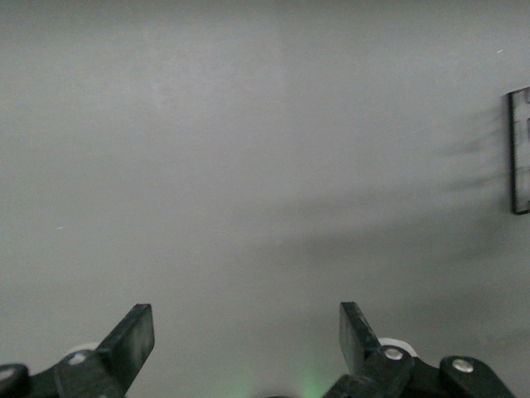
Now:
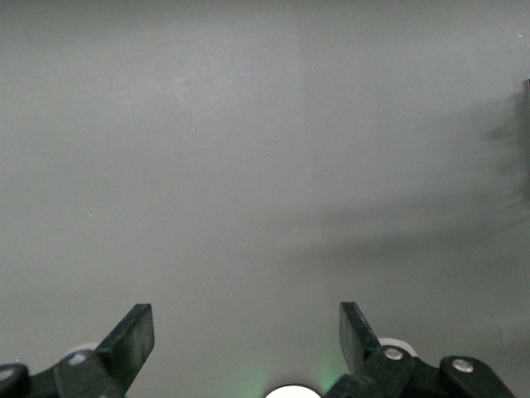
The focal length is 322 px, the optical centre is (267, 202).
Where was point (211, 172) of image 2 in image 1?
[191, 182]
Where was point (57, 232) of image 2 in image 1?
[22, 245]
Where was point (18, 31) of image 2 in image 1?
out of view
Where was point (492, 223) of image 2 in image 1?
[471, 234]
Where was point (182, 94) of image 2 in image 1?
[160, 100]
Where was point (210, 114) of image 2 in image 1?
[190, 122]
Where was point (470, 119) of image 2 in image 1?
[452, 132]
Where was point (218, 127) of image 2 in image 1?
[198, 136]
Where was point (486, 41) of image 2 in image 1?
[467, 55]
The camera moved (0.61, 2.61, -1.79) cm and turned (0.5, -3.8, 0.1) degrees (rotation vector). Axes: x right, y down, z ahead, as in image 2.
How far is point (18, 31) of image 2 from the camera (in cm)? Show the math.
Match in image 1: out of view, so can't triangulate
Depth ≈ 54.4 cm
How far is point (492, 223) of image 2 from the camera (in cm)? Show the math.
Match in image 1: (471, 234)
Lens distortion: small
With the camera's turn undone = (471, 234) rotated by (-0.5, 3.8, -0.1) degrees = (503, 238)
Disparity in y = 238 − 223 = 15 px
Pixels from centre = 238 − 202 = 36 px
Depth = (focal length × move down − pixels from centre × move ahead) ÷ disparity = (322 × 2.61 − 36 × (-1.79)) ÷ 15 = (840.42 − (-64.44)) ÷ 15 = 904.86 ÷ 15 = 60.3 cm
